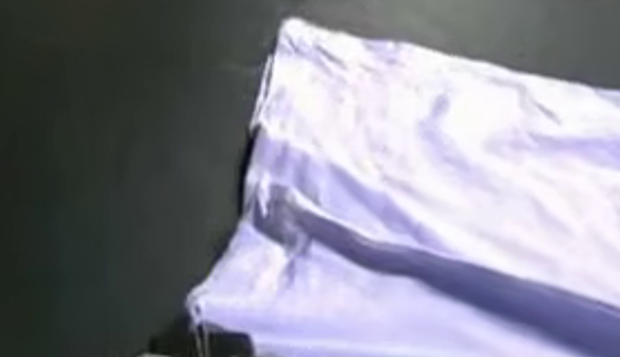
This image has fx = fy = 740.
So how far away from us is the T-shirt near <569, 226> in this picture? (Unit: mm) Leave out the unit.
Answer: 354
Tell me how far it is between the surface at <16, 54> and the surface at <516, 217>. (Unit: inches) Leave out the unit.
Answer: 10.6
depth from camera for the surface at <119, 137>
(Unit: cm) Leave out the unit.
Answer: 34.1
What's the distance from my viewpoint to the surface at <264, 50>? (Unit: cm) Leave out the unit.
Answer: 45.1
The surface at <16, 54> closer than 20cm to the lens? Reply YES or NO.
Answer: NO
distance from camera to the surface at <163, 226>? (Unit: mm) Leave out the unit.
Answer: 293
